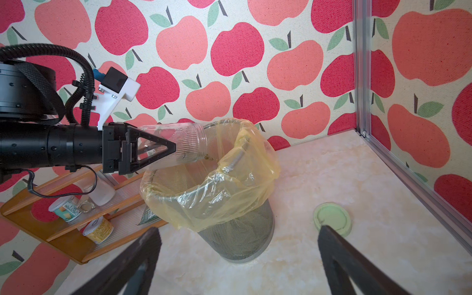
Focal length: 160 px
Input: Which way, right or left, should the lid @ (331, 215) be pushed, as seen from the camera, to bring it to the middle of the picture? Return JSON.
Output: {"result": "left"}
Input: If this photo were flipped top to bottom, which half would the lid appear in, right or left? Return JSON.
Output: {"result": "right"}
